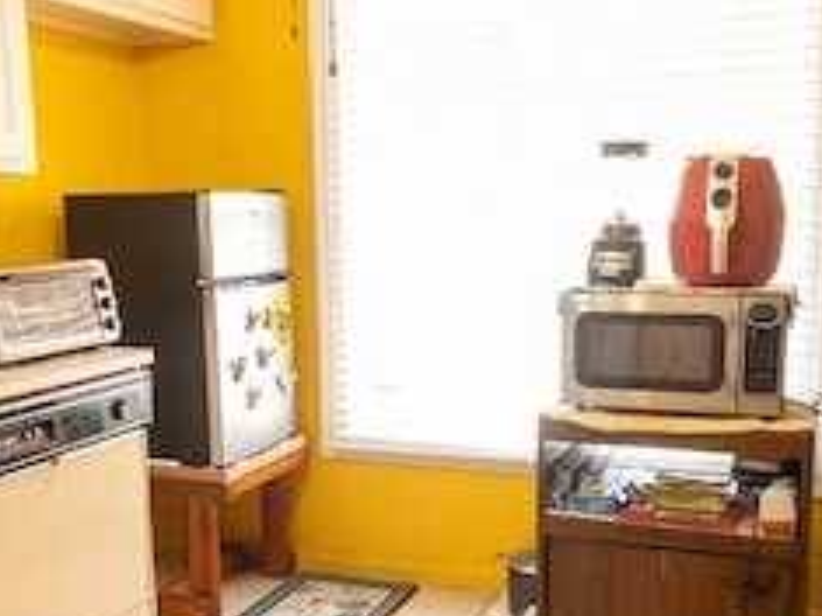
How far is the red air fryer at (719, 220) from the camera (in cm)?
256.8
